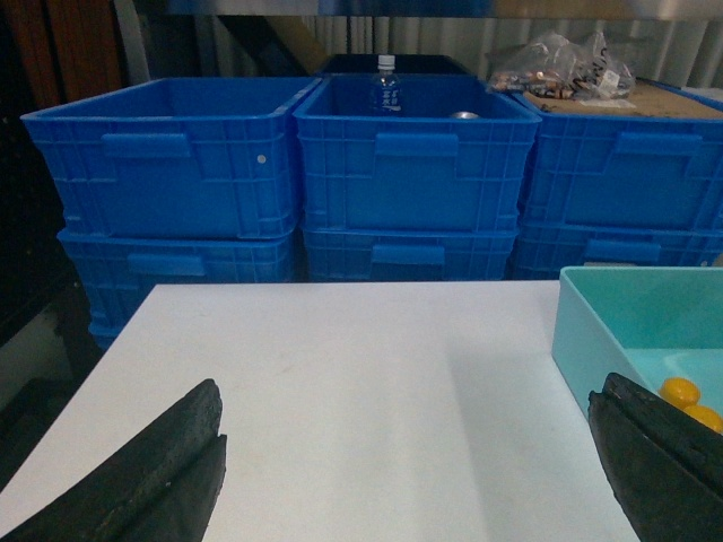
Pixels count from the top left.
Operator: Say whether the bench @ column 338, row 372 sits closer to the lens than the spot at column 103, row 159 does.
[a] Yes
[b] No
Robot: a
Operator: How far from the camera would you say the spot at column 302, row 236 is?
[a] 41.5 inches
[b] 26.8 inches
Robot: b
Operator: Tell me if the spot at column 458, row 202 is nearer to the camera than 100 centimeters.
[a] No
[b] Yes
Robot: b
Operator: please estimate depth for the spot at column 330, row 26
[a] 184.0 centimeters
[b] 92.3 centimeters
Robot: a
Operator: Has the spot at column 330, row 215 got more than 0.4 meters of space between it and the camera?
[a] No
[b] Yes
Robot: b
